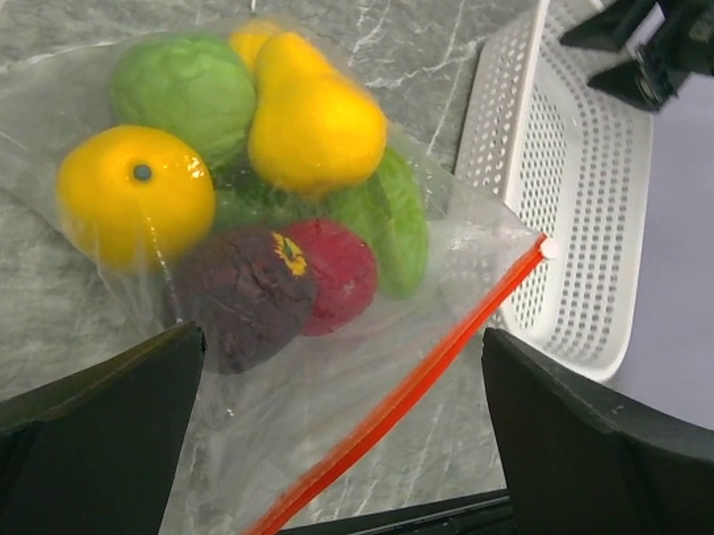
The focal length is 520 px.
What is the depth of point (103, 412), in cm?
9.3
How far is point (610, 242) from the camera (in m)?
0.558
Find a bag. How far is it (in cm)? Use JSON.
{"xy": [242, 195], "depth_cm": 25.2}
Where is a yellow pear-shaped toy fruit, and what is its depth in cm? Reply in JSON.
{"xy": [318, 129], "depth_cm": 24.5}
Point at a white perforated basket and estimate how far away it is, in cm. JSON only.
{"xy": [562, 149], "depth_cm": 58.9}
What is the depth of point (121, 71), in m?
0.247
